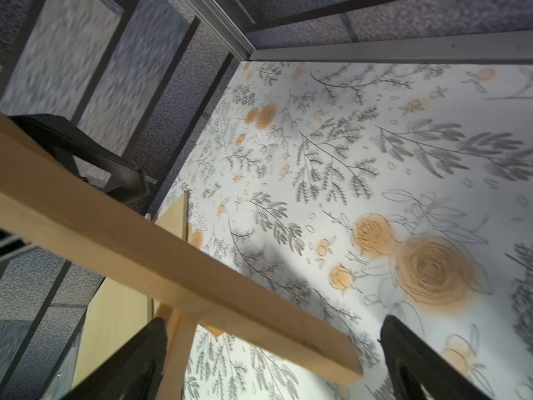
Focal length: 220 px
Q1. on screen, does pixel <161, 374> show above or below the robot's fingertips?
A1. Below.

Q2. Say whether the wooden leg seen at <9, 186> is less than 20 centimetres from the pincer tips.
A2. Yes.

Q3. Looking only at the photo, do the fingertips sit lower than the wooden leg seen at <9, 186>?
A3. Yes.

